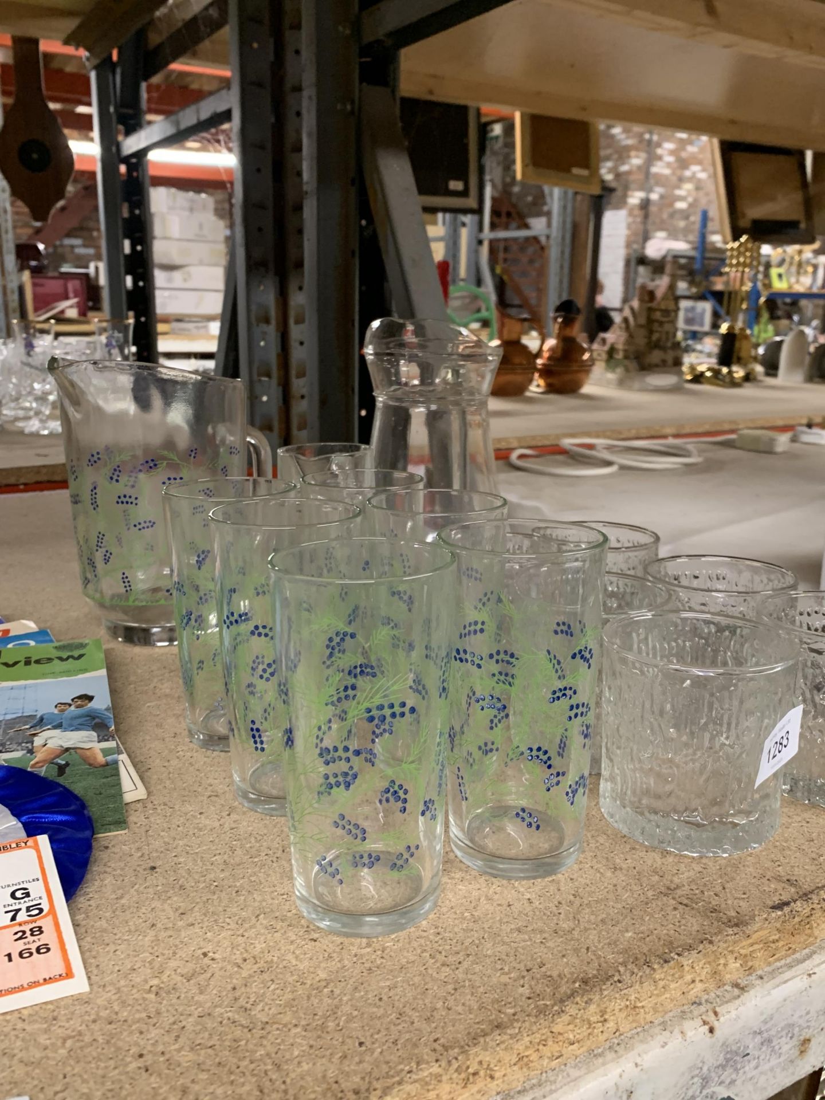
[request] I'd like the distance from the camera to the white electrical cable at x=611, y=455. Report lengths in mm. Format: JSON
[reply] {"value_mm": 1790}
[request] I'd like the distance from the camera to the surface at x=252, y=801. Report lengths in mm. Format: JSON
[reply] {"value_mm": 1156}
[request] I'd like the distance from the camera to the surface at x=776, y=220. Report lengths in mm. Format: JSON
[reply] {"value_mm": 2526}
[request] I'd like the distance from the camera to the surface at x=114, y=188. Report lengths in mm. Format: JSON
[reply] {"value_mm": 2065}
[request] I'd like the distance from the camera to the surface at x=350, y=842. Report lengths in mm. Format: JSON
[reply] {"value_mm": 1102}
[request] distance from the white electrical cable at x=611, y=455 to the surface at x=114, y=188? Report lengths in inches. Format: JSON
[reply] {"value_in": 34.1}
